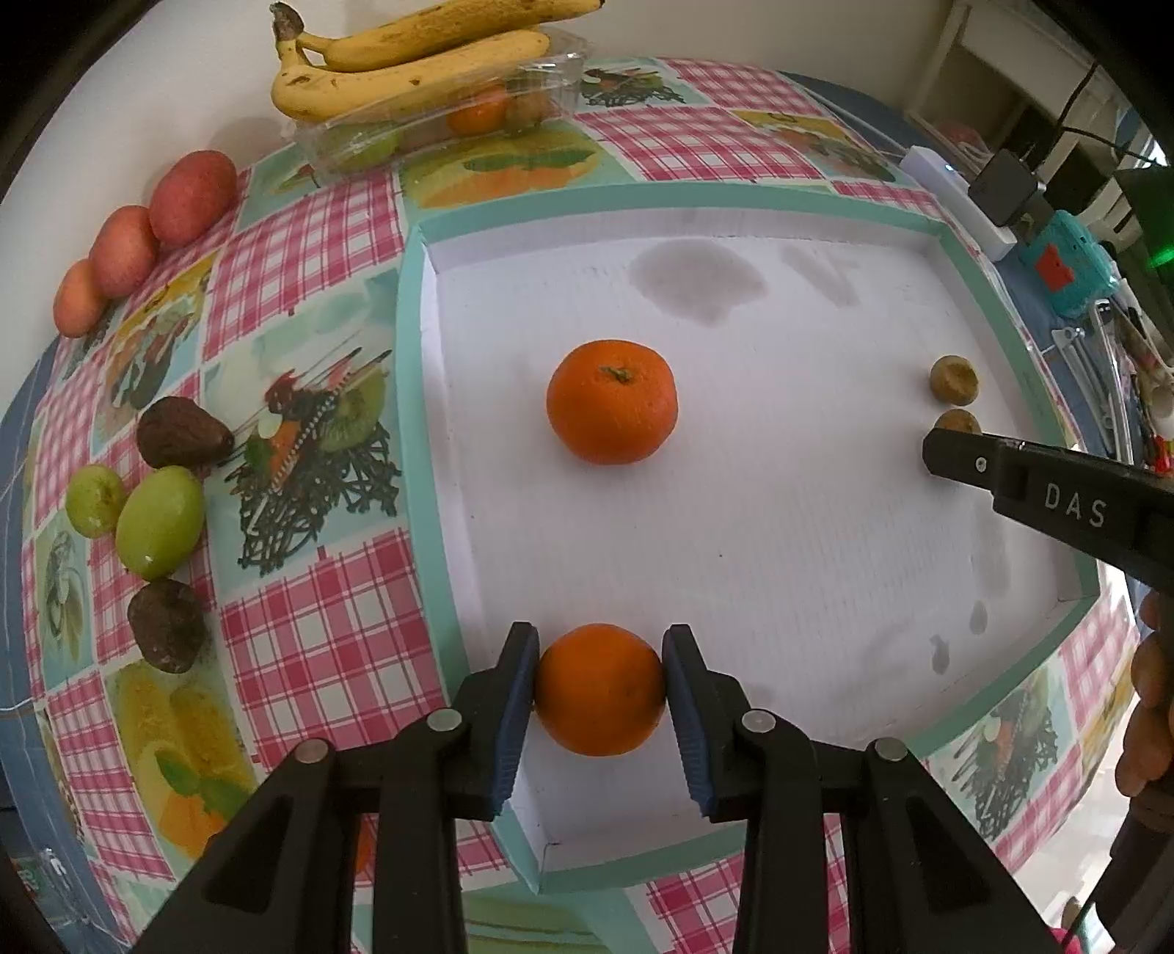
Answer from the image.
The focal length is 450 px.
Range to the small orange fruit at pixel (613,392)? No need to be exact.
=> The small orange fruit at pixel (613,392) sits about 12 centimetres away.
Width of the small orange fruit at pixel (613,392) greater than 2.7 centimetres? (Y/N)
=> Y.
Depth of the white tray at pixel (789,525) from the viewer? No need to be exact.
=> Somewhere near 15 centimetres.
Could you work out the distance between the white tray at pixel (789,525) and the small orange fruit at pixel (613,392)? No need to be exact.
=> Around 8 centimetres, point to point.
